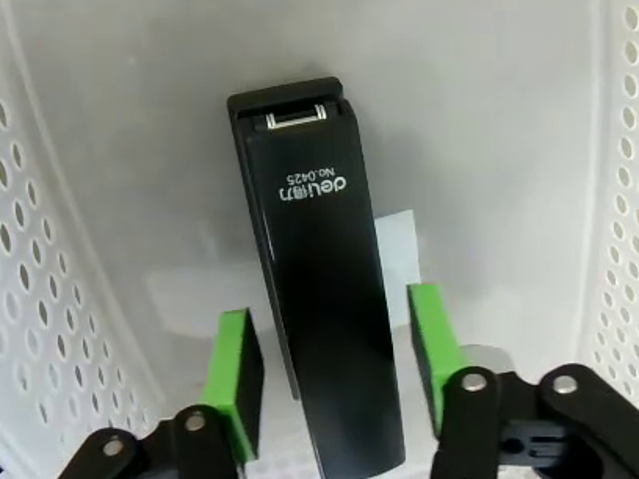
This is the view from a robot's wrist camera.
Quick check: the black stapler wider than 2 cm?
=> yes
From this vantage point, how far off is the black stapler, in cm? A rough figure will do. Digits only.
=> 15
